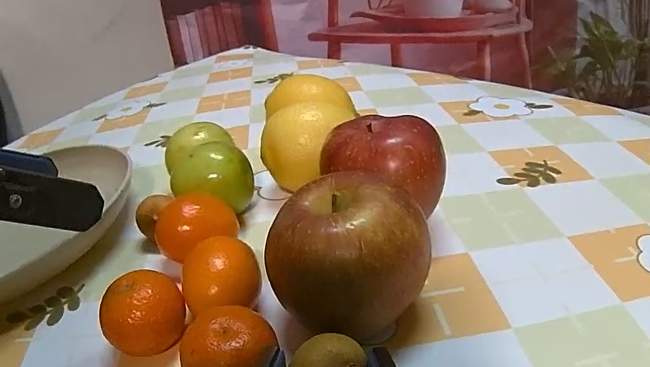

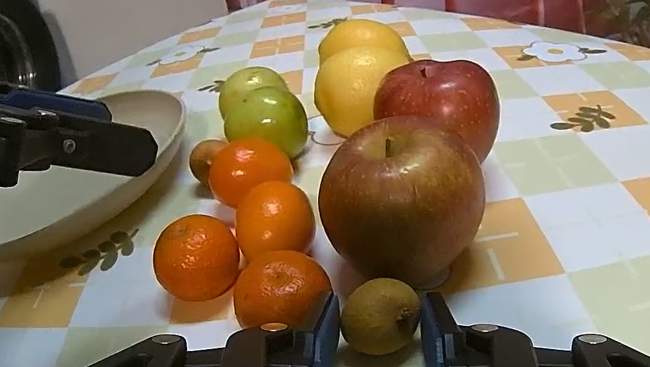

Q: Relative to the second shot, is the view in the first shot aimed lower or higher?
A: higher
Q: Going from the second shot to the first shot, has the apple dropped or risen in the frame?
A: dropped
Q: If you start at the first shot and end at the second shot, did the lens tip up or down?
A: down
